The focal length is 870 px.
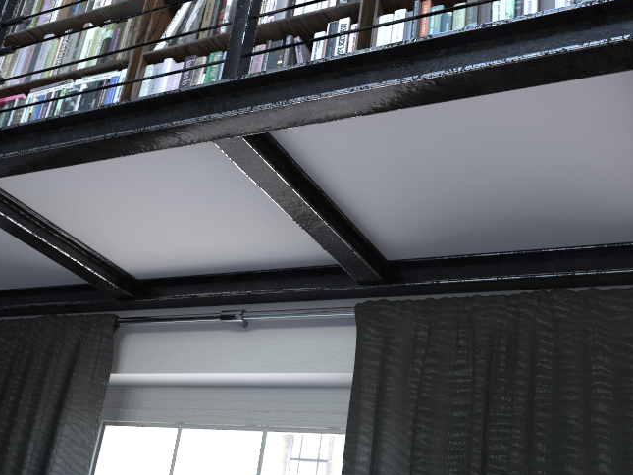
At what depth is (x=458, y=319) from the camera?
226 cm

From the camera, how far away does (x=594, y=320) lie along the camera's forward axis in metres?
2.11

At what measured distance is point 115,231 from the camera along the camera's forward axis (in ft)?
8.25

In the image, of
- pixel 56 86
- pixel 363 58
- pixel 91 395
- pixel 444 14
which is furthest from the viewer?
pixel 56 86

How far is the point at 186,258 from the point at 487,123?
1165 millimetres

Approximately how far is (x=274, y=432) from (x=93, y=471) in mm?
680

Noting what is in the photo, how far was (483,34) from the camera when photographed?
5.05ft

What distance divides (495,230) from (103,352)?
4.33ft

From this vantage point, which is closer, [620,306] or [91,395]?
[620,306]

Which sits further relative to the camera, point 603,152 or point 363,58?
point 603,152

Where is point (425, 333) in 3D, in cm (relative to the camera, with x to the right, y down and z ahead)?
(28, 25, 229)

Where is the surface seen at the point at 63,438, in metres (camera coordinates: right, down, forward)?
(-0.78, 0.62, 2.64)

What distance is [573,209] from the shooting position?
2057mm

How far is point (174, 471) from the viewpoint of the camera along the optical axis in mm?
2715

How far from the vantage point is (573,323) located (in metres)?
2.11

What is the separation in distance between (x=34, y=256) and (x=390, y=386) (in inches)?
50.3

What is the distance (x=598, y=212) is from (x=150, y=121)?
3.41ft

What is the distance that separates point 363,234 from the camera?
2317mm

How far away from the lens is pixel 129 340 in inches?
113

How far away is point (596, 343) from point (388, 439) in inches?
21.3

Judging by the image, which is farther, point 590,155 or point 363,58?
point 590,155

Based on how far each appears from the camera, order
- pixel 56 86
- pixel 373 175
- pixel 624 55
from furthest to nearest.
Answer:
pixel 56 86 > pixel 373 175 > pixel 624 55

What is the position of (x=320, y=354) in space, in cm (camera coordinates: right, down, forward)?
(1, 34, 251)
